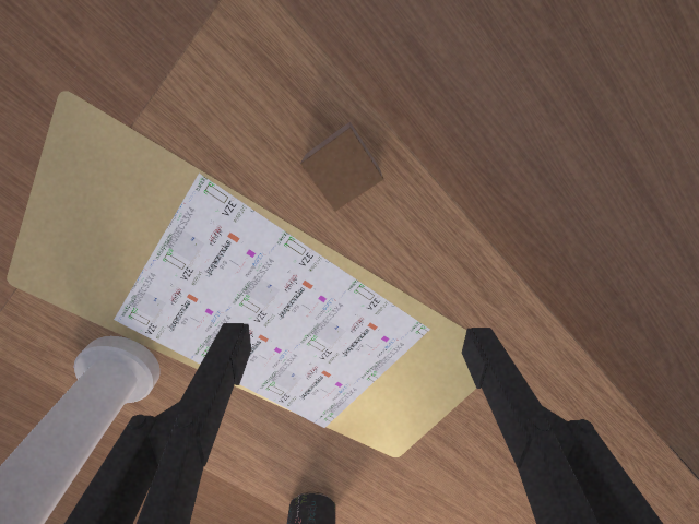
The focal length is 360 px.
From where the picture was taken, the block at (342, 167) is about 289 mm away.
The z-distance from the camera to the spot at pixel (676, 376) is 1261 mm.
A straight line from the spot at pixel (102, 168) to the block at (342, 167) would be 229 mm long.
